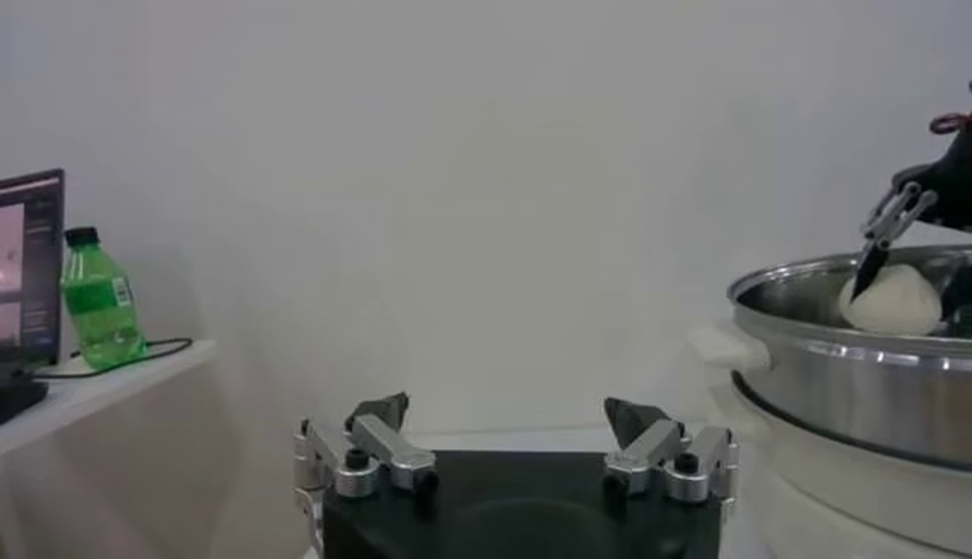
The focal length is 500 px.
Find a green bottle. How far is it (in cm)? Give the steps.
Position in the image: (100, 300)
Edges: (74, 227), (118, 365)
Apparent size = √((118 - 74)² + (365 - 227)²) = 145 px
True size ≈ 17.4 cm
Distance = focal length · true size / apparent size = 500 · 17.4 / 145 = 60.0 cm
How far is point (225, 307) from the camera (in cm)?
79.6
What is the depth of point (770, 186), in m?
0.588
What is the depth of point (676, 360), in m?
0.652
